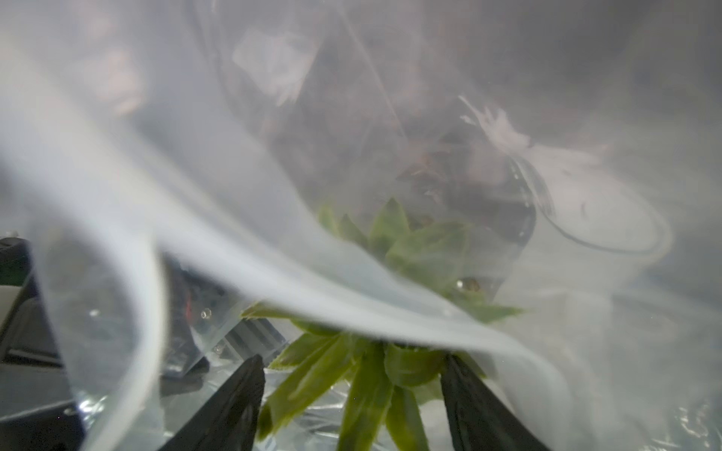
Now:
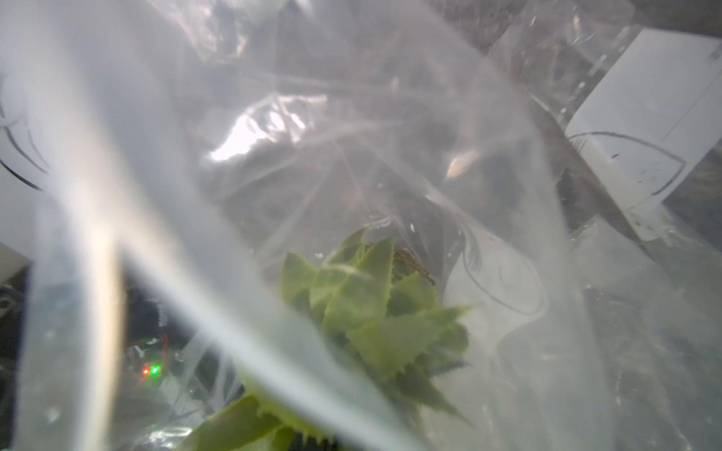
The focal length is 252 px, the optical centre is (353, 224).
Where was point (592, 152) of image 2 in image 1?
out of view
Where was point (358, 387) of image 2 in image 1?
moved
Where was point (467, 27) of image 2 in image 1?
out of view
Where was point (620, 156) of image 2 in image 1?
out of view
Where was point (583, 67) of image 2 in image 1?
out of view
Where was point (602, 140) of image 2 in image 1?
out of view
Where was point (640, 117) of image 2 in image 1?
out of view
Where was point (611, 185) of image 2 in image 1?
out of view
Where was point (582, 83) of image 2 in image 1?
out of view
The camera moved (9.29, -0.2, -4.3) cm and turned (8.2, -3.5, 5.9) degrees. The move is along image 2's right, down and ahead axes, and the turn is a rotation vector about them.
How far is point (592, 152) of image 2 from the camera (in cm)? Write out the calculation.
Same point in image 1: out of view, so can't triangulate
Estimated depth ≈ 18.7 cm
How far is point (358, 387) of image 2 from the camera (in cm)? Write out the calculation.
Same point in image 1: it moved, so can't triangulate
Estimated depth ≈ 7.5 cm
